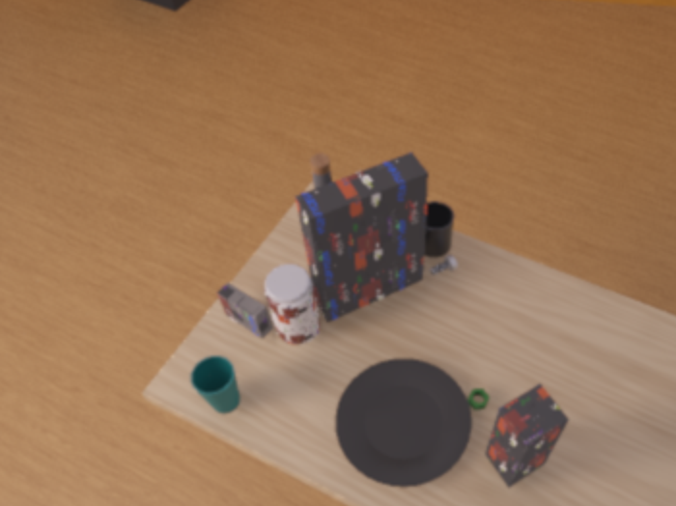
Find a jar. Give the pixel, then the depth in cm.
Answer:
(292, 304), 106.1 cm

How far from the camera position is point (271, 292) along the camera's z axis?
41.70 inches

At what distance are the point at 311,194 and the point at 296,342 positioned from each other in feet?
0.985

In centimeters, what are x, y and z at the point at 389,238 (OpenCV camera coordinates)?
(8.6, -2.4, 107.9)

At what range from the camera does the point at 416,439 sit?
1.034m

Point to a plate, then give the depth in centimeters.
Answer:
[402, 421], 105.4 centimeters

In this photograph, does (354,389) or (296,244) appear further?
(296,244)

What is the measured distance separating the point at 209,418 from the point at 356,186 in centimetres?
46.0

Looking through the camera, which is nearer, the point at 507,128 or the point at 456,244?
the point at 456,244

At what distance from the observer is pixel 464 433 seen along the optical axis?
1.023m

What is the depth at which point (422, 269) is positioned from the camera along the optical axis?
1.197 meters

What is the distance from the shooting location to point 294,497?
171.8cm

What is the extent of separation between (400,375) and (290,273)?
0.257 meters

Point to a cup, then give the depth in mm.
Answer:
[215, 379], 1095 mm

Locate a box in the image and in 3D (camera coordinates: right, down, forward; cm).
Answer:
(524,435), at (25.0, 24.6, 83.7)

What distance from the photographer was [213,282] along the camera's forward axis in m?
2.171

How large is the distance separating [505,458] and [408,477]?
15.7 centimetres

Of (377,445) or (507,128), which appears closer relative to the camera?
(377,445)

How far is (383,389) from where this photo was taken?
1092mm

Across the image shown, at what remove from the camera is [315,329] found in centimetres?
115.2

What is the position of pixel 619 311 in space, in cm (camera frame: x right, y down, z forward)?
(52.3, 10.9, 115.0)
